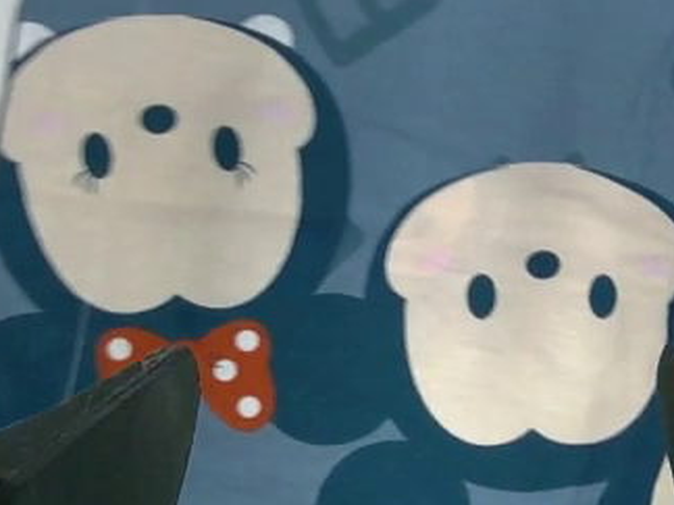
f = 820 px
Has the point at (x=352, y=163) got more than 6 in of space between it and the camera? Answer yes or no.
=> Yes
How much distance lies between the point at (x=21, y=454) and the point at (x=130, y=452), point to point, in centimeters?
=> 2.3 cm
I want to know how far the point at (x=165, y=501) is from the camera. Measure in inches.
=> 5.4 in
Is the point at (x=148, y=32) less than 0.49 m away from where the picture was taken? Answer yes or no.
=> Yes
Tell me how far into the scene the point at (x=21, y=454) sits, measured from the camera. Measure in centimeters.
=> 9.8 cm
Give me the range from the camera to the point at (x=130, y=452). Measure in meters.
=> 0.120 m
